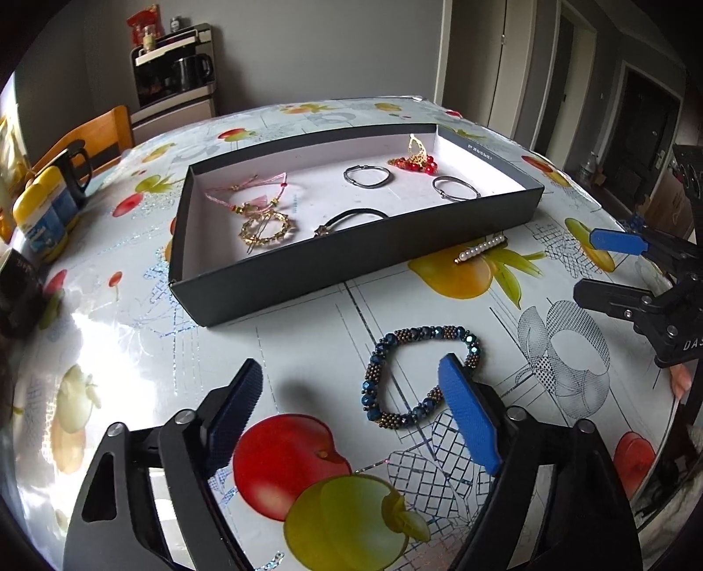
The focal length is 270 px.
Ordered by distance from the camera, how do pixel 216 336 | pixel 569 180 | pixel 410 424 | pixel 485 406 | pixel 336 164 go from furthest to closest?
1. pixel 569 180
2. pixel 336 164
3. pixel 216 336
4. pixel 410 424
5. pixel 485 406

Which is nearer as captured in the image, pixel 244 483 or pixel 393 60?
pixel 244 483

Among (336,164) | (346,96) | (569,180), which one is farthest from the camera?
(346,96)

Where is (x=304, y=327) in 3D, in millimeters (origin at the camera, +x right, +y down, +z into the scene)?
(-26, 20, 146)

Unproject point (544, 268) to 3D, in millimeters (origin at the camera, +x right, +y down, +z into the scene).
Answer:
(157, -19, 180)

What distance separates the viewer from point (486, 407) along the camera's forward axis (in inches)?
2.94

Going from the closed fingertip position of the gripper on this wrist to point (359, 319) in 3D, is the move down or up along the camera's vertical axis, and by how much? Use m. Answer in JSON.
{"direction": "up", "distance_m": 0.019}

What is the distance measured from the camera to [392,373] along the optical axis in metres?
0.129

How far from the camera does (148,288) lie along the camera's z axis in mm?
163

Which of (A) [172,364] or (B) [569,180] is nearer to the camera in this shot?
(A) [172,364]

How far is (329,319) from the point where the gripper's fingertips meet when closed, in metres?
0.030

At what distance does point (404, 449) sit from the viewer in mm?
105

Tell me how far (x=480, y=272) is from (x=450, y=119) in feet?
1.532

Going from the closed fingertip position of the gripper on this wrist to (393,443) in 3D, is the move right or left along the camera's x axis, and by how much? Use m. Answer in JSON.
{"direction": "right", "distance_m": 0.019}

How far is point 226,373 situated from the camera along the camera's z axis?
0.126 m

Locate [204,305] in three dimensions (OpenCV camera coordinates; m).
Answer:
(-0.079, 0.008, 0.129)

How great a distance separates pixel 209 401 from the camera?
7.7 centimetres

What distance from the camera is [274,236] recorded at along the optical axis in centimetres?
18.3

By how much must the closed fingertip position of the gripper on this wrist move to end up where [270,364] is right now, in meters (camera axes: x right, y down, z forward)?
(-0.042, 0.003, 0.001)

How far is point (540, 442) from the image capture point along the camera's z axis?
54mm

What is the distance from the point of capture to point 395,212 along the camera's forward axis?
21.1 cm

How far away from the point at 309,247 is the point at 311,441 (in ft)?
0.302

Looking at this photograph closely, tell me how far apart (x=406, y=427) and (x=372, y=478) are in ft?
0.095

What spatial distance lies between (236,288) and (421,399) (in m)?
0.108

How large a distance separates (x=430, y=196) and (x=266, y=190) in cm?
15.4

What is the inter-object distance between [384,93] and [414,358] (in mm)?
1626
